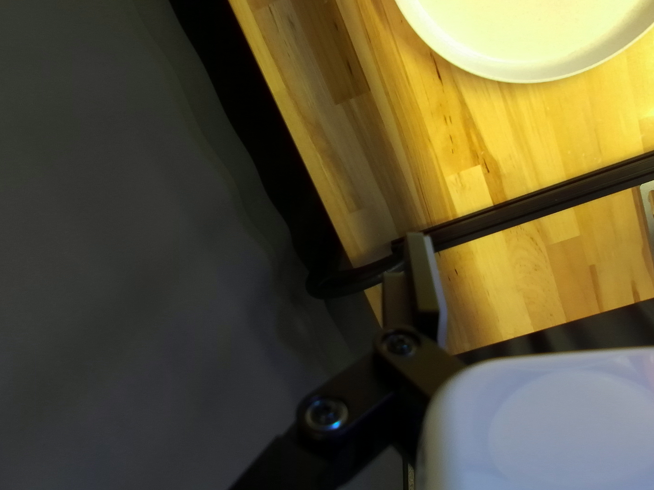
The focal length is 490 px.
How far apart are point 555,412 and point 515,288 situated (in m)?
0.454

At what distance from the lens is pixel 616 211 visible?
44.2cm

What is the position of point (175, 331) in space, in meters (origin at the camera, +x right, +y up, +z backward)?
(-0.126, -0.073, -0.418)

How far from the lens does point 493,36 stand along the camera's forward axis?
1.302 ft

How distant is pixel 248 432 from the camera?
17.54 inches

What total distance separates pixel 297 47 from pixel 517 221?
257mm

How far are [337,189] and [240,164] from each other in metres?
0.149

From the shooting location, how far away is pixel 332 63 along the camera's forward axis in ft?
1.399

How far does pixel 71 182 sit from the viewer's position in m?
0.378

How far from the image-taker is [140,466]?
1.151ft

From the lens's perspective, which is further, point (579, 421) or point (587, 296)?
point (587, 296)

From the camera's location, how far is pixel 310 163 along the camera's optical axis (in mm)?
466

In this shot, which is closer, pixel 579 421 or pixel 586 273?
pixel 579 421

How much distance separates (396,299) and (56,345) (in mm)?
289

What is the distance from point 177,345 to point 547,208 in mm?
356

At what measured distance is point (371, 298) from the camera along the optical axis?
1.702 feet

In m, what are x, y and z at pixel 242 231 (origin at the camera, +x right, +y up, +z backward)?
(-0.091, 0.014, -0.536)

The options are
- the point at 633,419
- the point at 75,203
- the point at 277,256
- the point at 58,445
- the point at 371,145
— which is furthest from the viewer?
the point at 277,256

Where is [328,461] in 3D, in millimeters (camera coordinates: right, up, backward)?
(0, -40, -88)

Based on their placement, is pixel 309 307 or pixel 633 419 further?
pixel 309 307

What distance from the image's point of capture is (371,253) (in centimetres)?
49.4

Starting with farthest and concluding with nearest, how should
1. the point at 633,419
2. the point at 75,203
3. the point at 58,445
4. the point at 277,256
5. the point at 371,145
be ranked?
the point at 277,256, the point at 371,145, the point at 75,203, the point at 58,445, the point at 633,419

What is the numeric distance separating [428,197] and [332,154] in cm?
10.1
